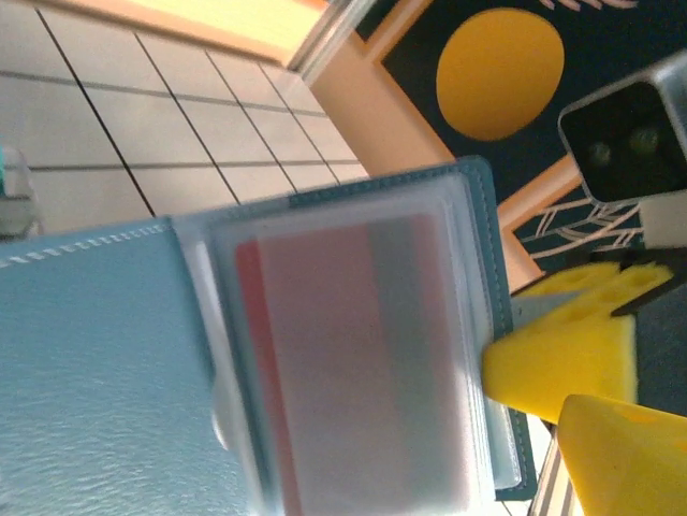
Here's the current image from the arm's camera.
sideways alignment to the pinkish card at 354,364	right 0.2 cm
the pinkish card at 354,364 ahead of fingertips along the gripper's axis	2.3 cm
